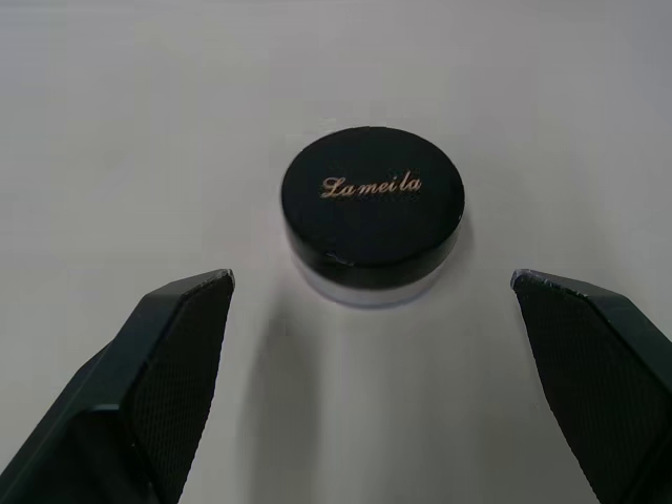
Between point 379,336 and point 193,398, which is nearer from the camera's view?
point 193,398

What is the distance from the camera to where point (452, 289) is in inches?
5.11

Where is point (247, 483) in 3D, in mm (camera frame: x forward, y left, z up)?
(103, 22, -59)

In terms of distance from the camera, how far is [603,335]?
0.066 metres

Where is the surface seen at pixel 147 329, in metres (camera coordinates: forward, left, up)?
(0.065, 0.029, -0.013)

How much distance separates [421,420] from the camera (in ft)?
0.358

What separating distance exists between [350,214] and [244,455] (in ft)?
0.228

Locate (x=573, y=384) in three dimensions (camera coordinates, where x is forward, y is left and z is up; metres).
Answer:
(0.075, -0.044, -0.025)

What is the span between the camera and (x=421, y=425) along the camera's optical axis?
0.108m

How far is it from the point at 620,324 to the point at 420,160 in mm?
73

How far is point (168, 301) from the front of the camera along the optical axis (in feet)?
0.236

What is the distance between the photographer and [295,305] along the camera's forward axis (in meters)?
0.130

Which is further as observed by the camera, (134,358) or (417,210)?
(417,210)

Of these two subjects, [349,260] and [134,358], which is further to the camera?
[349,260]

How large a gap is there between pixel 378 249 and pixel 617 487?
0.068 metres

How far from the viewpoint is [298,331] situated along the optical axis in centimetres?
12.5

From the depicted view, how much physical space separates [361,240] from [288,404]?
0.049 metres

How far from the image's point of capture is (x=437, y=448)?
10.5 centimetres

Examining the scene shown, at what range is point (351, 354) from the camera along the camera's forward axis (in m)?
0.121

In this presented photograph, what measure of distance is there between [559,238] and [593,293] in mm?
70

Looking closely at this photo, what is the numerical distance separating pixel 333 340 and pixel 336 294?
1.4 centimetres
